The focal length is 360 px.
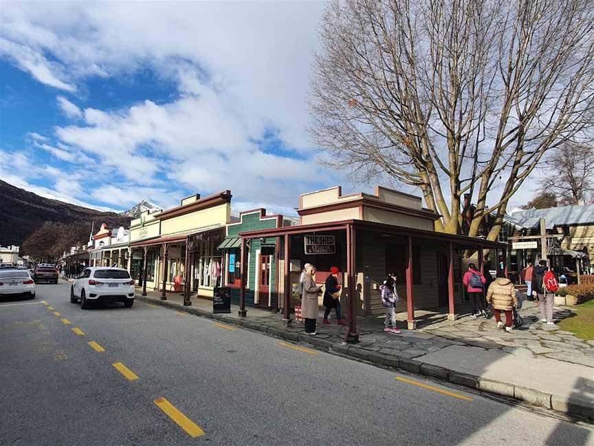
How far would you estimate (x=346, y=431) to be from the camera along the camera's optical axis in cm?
387

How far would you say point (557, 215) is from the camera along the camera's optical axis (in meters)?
29.5

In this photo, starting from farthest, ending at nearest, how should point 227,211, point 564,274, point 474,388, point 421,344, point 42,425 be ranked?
point 564,274
point 227,211
point 421,344
point 474,388
point 42,425

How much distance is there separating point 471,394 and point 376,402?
1.72 metres

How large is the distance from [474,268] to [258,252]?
28.0ft

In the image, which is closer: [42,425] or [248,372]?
[42,425]

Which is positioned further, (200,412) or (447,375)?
(447,375)

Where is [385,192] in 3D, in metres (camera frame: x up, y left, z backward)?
(1.19, -3.43, -13.85)

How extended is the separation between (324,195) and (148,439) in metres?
11.3

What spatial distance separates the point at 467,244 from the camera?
13.9 metres

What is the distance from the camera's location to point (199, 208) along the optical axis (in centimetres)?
2028

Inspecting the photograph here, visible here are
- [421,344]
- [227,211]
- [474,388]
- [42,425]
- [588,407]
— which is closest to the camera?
[42,425]

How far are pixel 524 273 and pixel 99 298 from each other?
16.5 meters

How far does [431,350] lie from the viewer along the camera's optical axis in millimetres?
7586

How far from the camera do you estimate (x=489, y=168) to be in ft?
60.2

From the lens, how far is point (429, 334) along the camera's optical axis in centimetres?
945

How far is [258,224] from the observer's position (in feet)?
51.0

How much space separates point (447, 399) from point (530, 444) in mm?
1359

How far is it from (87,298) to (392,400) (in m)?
12.9

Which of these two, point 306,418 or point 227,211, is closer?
point 306,418

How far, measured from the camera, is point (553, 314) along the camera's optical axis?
12.5 metres

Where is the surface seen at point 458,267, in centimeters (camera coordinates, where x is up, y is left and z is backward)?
(-220, -800, -1770)

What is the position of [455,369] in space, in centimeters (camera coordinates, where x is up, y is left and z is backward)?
(-255, -275, -620)
